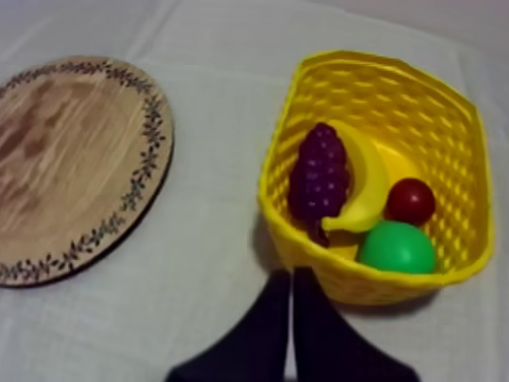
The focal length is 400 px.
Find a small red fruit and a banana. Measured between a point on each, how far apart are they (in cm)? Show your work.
Small red fruit: pixel (410, 206), depth ≈ 35.1 cm
Banana: pixel (358, 217), depth ≈ 34.1 cm
Gap in the image plane ≈ 5.1 cm
Depth gap = 35.1 − 34.1 = 1.0 cm
Total distance = √(gap in the image plane² + depth gap²) = √(5.1² + 1.0²) = 5.2 cm
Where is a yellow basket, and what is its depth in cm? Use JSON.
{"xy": [361, 89], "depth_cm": 38.1}
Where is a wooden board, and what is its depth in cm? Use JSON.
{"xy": [64, 139], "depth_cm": 36.5}
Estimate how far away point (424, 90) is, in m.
0.365
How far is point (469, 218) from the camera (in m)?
0.311
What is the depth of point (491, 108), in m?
0.506
